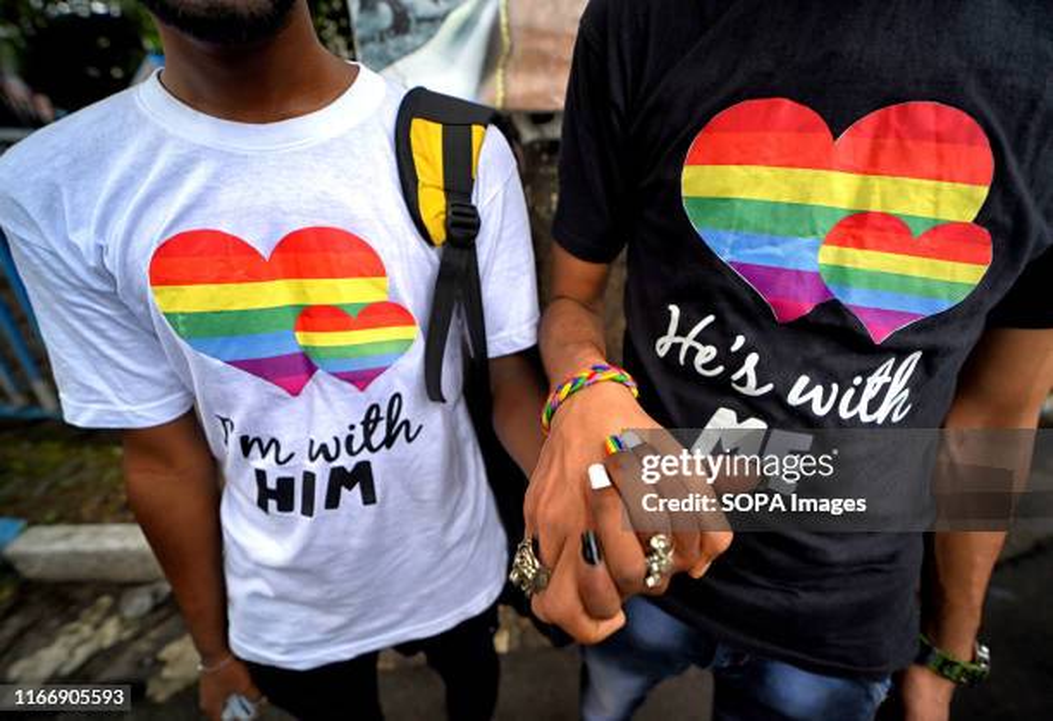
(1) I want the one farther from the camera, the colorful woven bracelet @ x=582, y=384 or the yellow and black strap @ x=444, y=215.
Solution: the yellow and black strap
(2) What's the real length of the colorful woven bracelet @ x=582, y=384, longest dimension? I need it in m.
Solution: about 0.066 m
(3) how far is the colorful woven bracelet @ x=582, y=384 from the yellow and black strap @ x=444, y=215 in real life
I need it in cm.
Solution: about 18.9 cm
